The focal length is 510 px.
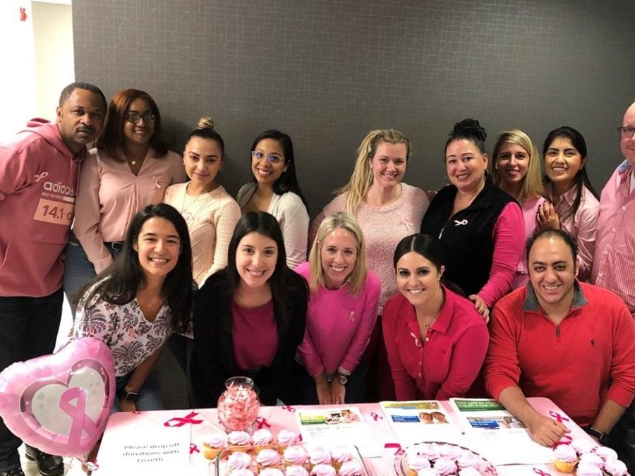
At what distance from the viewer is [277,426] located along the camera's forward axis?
5.31 feet

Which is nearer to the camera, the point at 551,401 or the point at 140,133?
the point at 551,401

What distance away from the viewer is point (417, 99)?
2.82 metres

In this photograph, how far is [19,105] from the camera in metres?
4.90

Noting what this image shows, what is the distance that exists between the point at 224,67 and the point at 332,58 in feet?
1.88

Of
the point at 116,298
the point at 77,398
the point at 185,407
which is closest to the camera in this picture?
the point at 77,398

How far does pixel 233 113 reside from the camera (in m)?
2.72

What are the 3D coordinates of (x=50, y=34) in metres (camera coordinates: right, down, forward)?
(-2.77, -2.11, 5.34)

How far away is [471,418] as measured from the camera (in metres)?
1.71

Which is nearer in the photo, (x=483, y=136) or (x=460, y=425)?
(x=460, y=425)

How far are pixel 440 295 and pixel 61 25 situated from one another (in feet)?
17.0

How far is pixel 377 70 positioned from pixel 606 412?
6.39ft

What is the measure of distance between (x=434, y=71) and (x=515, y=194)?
0.82 m

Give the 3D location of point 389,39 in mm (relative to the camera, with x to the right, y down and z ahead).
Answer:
(387, -1074, 2745)

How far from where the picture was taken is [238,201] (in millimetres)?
2667

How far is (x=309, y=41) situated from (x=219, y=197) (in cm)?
97

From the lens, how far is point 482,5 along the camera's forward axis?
109 inches

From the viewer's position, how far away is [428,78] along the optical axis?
110 inches

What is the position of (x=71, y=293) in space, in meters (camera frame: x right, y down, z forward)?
(-1.16, 0.26, 2.44)

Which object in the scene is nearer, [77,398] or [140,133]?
[77,398]

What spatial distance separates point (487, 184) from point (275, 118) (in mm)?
1161

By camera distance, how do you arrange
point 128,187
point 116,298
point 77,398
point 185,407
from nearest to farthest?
point 77,398
point 116,298
point 128,187
point 185,407

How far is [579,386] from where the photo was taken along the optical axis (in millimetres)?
1889
